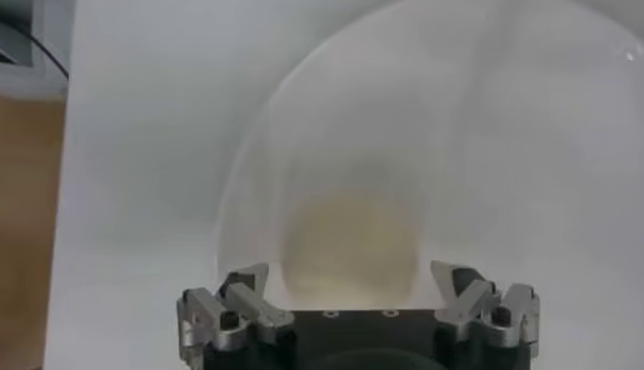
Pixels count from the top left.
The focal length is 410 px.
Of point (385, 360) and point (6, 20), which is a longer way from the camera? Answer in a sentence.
Between point (385, 360) and point (6, 20), the greater distance from the camera belongs to point (6, 20).

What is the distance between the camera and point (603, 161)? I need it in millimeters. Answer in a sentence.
The z-distance from the camera to point (603, 161) is 240mm.

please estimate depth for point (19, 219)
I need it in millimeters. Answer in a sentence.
Looking through the camera, point (19, 219) is about 882mm away.

